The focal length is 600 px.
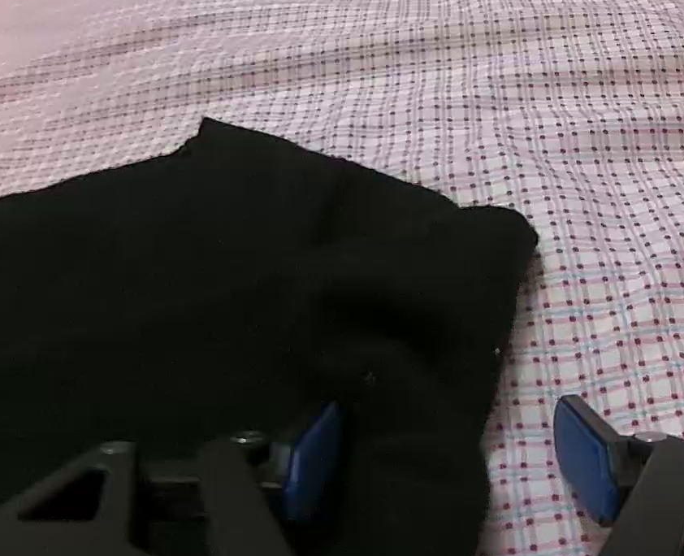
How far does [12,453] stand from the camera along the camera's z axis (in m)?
0.163

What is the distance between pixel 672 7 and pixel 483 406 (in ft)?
0.956

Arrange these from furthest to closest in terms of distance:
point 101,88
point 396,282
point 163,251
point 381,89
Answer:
point 101,88 > point 381,89 > point 163,251 > point 396,282

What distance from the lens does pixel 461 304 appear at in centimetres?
15.8

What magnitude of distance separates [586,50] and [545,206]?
0.387ft

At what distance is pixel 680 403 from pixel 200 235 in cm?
17.9

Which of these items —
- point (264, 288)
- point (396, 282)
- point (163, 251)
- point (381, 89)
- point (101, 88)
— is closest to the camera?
point (396, 282)

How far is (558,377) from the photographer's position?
160 mm

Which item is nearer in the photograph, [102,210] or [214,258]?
[214,258]

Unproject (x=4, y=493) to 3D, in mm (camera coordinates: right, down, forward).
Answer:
(-104, 63, 154)

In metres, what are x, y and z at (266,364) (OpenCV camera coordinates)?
(-0.021, 0.023, 0.165)

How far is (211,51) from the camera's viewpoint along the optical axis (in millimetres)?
353

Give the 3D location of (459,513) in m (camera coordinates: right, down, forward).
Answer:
(0.024, 0.051, 0.123)

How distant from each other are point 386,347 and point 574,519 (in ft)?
0.213

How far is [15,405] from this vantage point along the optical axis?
0.189 metres

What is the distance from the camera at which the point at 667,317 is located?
166 millimetres

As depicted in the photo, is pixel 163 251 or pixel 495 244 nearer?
pixel 495 244

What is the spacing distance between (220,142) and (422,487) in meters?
0.192

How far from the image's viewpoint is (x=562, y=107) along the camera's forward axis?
0.248 m

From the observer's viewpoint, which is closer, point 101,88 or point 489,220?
point 489,220

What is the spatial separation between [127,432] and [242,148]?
144mm

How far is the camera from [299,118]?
0.284m

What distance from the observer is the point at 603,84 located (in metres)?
0.255
